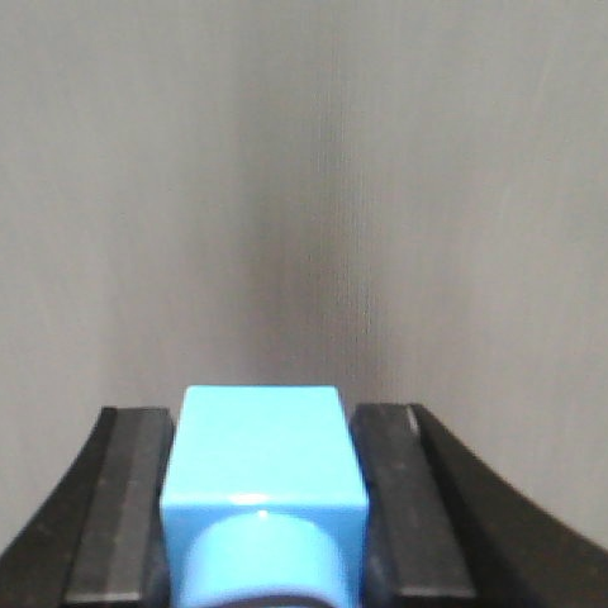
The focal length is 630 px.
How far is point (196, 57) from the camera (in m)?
0.323
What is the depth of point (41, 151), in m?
0.317
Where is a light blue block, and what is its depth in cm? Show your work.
Location: (264, 494)
Endpoints: (161, 497), (366, 497)
Span in the image = 366 - 161 = 205 px
Actual span ~ 2.8 cm
Depth = focal length * actual span / span in the image = 630 * 2.8 / 205 = 8.6 cm
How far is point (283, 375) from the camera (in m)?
0.294
